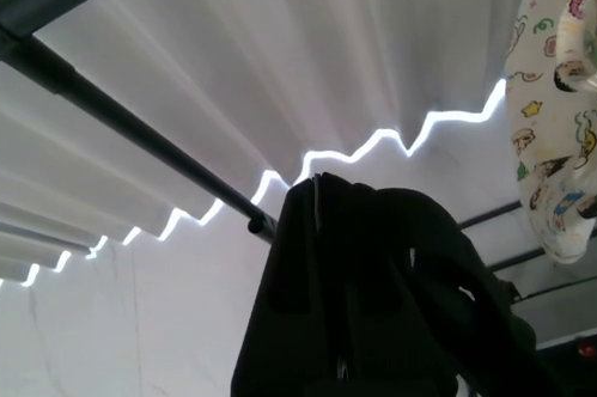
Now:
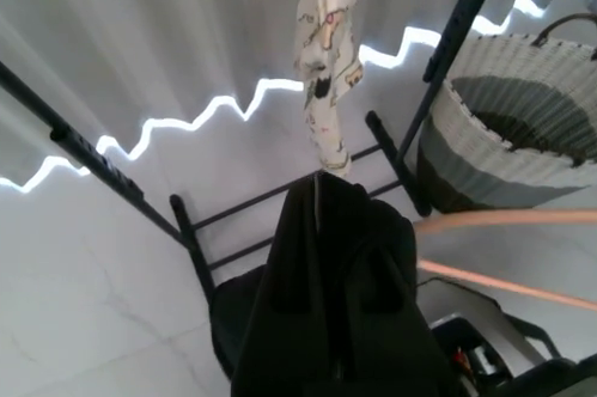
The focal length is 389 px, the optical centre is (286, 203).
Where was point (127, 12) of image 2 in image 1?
[298, 64]
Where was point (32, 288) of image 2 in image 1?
[208, 313]
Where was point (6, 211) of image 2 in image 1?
[188, 239]
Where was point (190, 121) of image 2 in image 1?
[350, 153]
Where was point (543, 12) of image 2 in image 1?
out of view
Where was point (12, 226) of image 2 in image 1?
[192, 254]
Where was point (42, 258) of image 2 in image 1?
[216, 286]
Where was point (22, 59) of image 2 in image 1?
[206, 115]
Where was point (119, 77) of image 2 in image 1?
[285, 120]
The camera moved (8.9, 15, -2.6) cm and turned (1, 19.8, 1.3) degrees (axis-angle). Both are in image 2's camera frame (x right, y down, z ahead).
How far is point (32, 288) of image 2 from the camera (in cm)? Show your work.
In image 1: (208, 313)
Lens distortion: small
With the camera's turn undone = (208, 313) rotated by (-1, -19.8, -1.3) degrees = (53, 341)
Disparity in y = 341 − 288 = 53 px
Pixels from centre = 341 − 203 = 138 px
Depth = (focal length × move down − pixels from centre × move ahead) / disparity = (389 × 15 − 138 × (-2.6)) / 53 = (5835 − (-358.8)) / 53 = 6193.8 / 53 = 116.9 cm
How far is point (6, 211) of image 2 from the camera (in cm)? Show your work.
In image 1: (188, 239)
Lens distortion: small
With the camera's turn undone = (188, 239) rotated by (-1, -19.8, -1.3) degrees = (25, 257)
Disparity in y = 257 − 211 = 46 px
Pixels from centre = 257 − 203 = 54 px
Depth = (focal length × move down − pixels from centre × move ahead) / disparity = (389 × 15 − 54 × (-2.6)) / 46 = (5835 − (-140.4)) / 46 = 5975.4 / 46 = 129.9 cm
